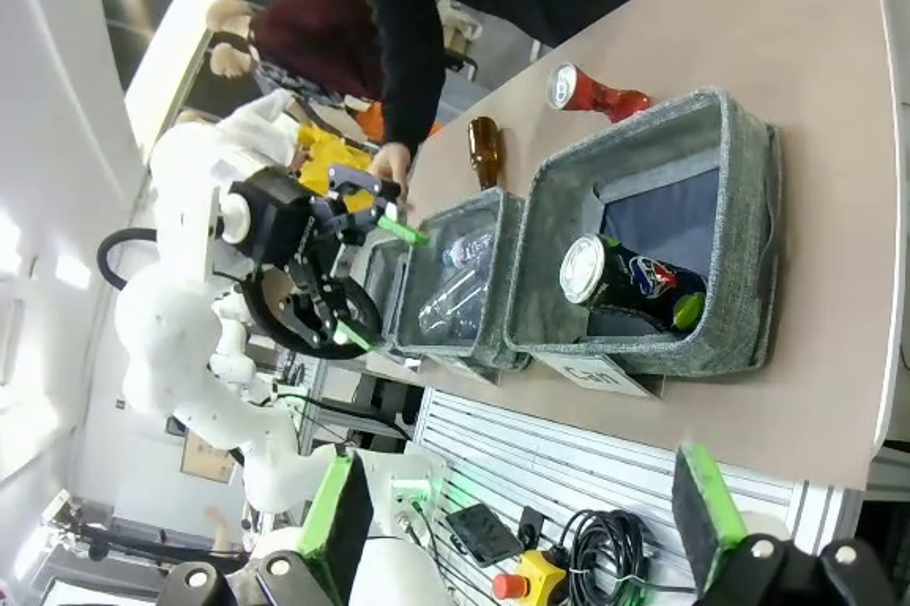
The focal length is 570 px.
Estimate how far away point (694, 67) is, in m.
0.58
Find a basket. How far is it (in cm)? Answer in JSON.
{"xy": [742, 228], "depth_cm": 40.4}
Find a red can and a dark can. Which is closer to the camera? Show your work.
Red can: pixel (598, 92), depth ≈ 57.7 cm
Dark can: pixel (631, 286), depth ≈ 43.5 cm
Comparison: 43.5 < 57.7
Closer to the camera: dark can
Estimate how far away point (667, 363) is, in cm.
44.3
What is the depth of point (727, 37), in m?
0.54
